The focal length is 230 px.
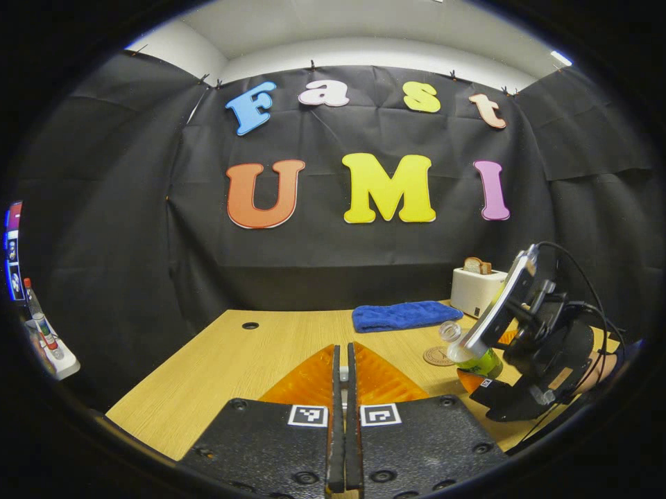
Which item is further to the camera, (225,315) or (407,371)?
(225,315)

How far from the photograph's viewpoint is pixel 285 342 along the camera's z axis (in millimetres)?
484

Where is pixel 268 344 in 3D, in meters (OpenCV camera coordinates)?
(-0.156, 0.257, 0.473)

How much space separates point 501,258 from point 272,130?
1.099 m

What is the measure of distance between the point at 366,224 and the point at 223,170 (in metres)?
0.593

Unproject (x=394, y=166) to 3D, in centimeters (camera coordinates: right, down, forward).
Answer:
(21.8, -34.0, 72.5)

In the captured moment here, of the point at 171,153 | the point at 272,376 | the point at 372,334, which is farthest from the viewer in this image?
the point at 171,153

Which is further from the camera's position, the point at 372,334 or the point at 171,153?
the point at 171,153

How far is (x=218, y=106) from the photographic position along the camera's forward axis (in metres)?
0.755

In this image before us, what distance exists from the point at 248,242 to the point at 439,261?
2.135 feet

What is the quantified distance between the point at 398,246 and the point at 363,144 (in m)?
0.447

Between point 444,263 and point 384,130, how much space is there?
0.617 meters

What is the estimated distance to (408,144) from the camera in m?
0.735

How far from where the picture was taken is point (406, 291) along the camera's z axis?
2.306 ft

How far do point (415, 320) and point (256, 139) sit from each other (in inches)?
36.36

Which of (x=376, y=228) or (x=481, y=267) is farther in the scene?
(x=376, y=228)

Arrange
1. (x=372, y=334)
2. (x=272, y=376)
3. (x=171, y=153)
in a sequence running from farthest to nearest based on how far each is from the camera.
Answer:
(x=171, y=153) → (x=372, y=334) → (x=272, y=376)

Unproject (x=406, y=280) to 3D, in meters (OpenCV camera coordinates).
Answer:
(0.245, 0.116, 0.699)

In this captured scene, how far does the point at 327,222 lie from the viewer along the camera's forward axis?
2.340 ft

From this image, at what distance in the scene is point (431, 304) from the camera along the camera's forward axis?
2.028 feet

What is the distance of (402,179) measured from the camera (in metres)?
0.719

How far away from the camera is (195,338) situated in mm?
455

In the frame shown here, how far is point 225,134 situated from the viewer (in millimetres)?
753
